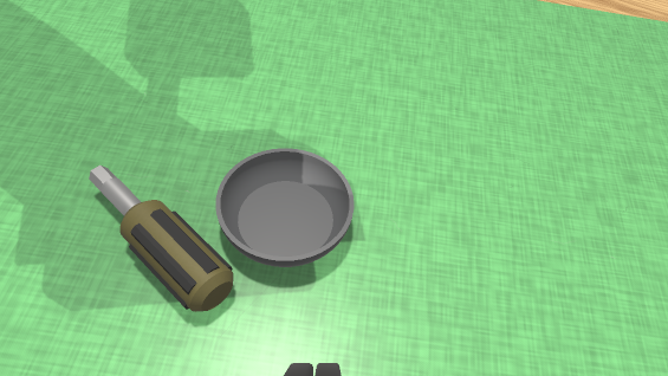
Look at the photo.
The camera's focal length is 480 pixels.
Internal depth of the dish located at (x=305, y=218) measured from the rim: 0.6 inches
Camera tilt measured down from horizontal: 53 deg
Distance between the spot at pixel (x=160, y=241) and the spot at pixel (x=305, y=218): 2.5 inches
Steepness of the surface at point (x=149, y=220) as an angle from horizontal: 8 deg
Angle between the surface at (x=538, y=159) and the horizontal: 0 deg
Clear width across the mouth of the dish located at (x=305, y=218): 2.1 inches
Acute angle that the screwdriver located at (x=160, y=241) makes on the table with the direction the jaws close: 43 deg
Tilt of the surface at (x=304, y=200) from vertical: 90 deg
